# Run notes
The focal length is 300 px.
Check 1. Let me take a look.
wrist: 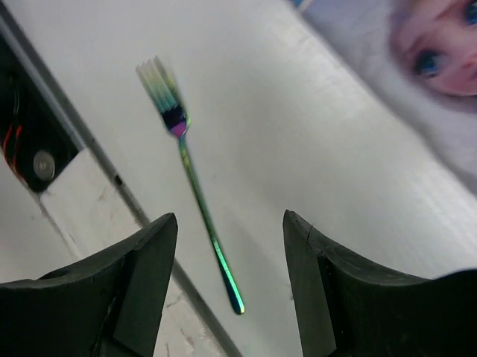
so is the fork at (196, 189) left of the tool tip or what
yes
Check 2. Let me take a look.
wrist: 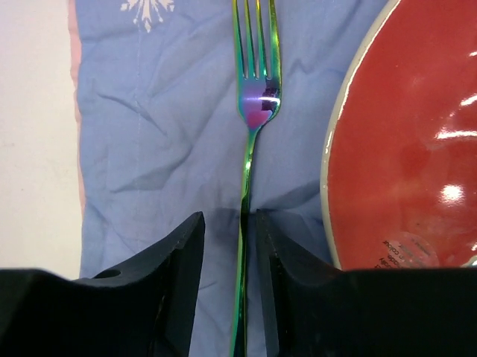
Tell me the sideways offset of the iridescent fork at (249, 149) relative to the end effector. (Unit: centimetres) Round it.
1 cm right
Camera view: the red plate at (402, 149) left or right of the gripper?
right
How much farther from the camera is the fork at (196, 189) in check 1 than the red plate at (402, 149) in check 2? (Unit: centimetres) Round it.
13 cm
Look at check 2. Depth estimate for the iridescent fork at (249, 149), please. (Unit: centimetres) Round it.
14 cm
